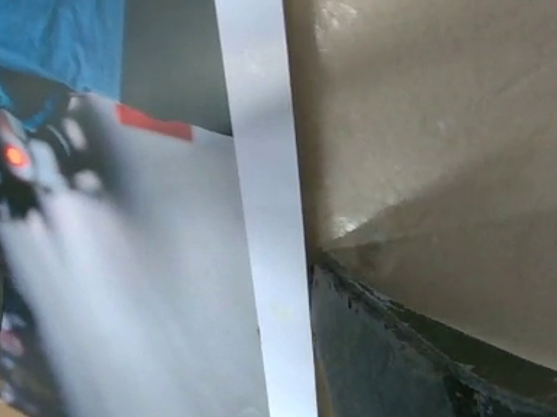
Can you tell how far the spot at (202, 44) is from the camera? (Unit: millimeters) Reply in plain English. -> Along the camera's viewing axis, the spot at (202, 44) is 137 mm out.
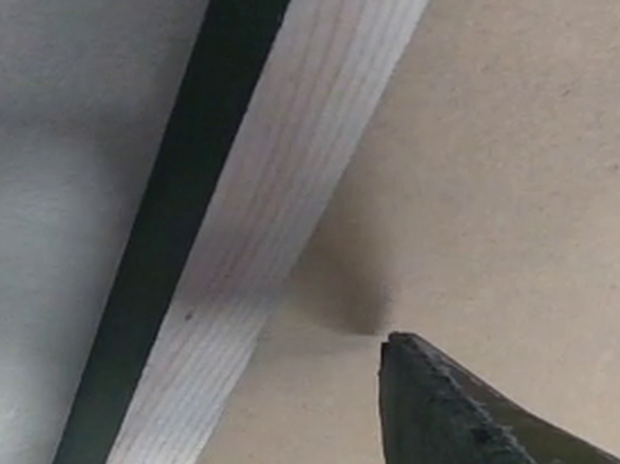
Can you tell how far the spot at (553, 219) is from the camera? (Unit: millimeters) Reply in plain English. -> Along the camera's viewing axis, the spot at (553, 219) is 167 mm out.
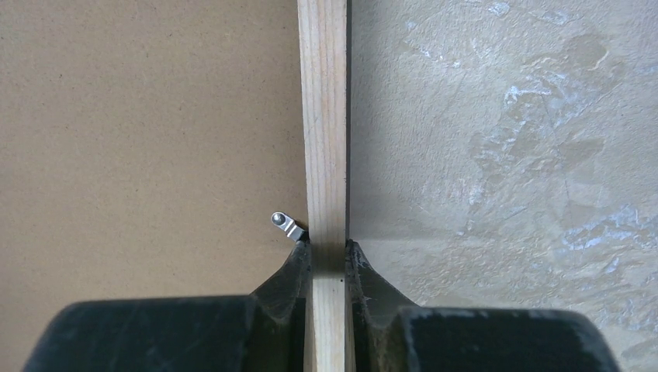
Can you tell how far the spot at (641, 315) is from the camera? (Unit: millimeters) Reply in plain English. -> Along the camera's viewing axis, the spot at (641, 315) is 160 mm out.
